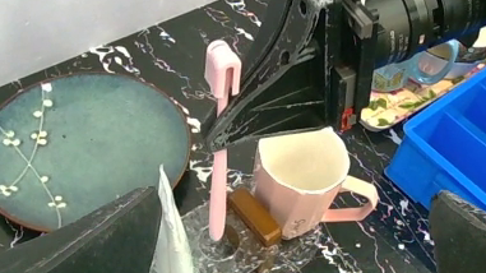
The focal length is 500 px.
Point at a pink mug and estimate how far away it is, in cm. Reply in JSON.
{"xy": [302, 169], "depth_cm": 43.8}
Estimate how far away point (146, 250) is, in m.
0.14
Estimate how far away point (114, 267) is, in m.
0.11
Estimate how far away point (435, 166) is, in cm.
52.2
